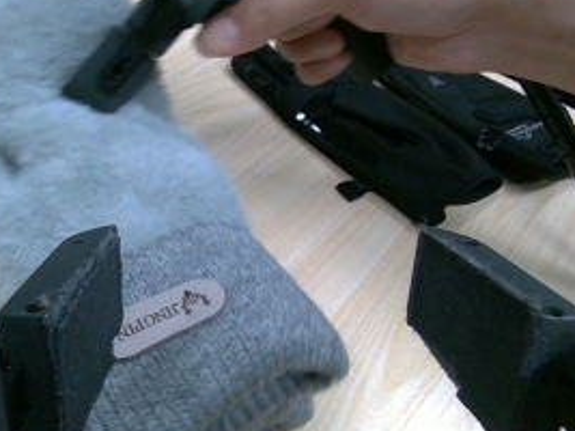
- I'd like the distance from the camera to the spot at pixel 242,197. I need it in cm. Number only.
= 26.5
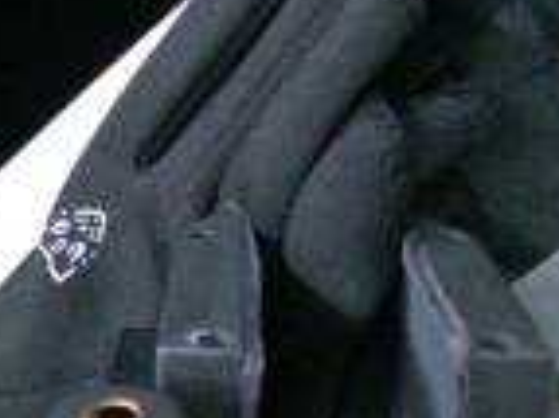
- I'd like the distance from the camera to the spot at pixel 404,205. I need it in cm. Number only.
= 9.3
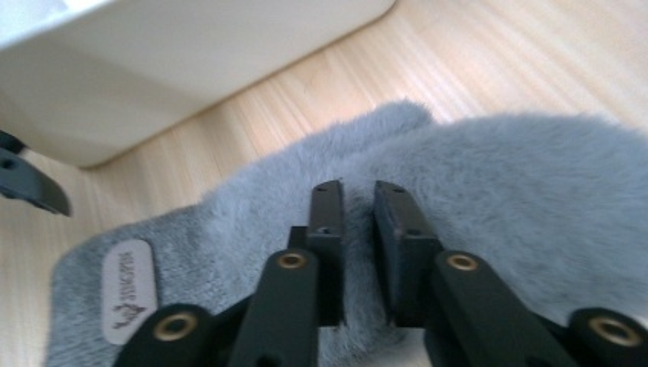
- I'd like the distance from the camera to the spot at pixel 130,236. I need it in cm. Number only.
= 12.3
